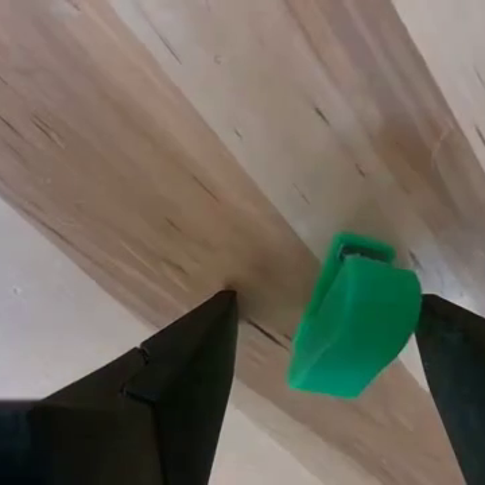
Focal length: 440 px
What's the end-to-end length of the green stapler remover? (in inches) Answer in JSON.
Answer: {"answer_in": 1.5}
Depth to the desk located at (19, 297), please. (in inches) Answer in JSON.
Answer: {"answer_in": 3.9}
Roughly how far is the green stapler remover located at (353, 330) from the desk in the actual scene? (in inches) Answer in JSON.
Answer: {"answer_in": 3.0}
